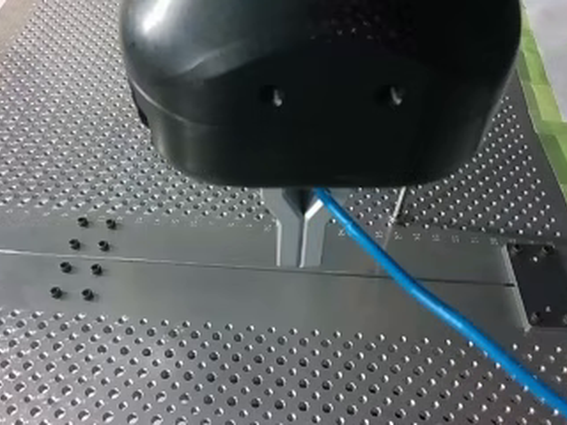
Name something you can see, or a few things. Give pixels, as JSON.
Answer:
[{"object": "blue cable", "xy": [434, 303]}]

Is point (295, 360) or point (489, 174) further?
point (489, 174)

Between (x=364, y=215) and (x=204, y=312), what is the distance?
21.0 centimetres

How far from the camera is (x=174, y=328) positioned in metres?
0.49

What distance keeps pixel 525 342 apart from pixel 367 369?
0.15 m

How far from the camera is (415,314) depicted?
515mm

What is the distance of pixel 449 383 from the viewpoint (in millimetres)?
468

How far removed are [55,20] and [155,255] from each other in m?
0.51

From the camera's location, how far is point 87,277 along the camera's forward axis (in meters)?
0.52

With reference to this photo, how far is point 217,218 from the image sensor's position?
0.58 m

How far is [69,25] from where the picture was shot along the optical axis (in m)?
0.83

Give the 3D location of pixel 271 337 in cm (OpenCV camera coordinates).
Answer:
(-1.1, 11.4, 49.0)

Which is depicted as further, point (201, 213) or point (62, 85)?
point (62, 85)

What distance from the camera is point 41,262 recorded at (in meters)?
0.53

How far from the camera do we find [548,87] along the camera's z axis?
774mm

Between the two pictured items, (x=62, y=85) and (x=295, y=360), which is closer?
(x=295, y=360)

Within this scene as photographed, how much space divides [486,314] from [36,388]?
412mm

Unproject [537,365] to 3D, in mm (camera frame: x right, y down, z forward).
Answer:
(225, 136, 487)
